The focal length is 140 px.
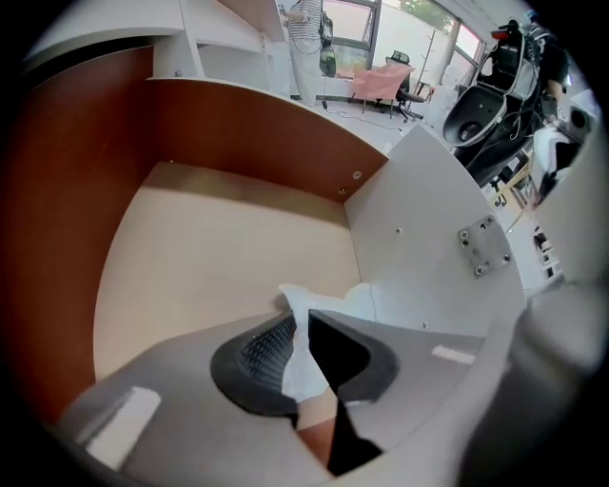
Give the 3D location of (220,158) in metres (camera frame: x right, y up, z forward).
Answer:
(-0.092, 0.095, 0.137)

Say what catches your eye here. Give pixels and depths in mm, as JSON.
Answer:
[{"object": "drawer", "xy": [210, 258], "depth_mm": 110}]

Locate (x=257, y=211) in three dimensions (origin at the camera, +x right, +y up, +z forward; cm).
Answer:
(-4.7, 3.2, 14.9)

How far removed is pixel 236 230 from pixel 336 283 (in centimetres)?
12.0

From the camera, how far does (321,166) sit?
0.164 m

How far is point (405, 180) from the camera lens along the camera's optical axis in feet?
0.414

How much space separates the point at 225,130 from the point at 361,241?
198mm

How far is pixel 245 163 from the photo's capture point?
149 mm

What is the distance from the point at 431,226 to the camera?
3.98 inches

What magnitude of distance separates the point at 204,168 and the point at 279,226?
4.46 inches

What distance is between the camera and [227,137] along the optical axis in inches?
4.70

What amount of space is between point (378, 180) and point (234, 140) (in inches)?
6.76

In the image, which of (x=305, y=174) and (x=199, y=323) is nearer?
(x=199, y=323)

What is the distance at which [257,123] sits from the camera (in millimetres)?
113

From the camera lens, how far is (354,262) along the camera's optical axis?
0.182 m

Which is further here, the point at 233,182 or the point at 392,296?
the point at 233,182

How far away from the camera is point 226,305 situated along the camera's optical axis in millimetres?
101
